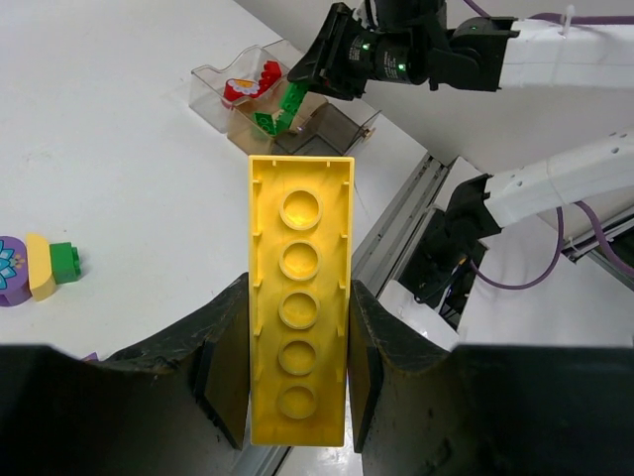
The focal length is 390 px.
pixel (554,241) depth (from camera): 80.1cm
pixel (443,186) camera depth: 75.0cm
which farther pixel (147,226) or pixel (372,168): pixel (372,168)
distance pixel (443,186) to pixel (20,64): 70.2cm
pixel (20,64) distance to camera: 52.9cm
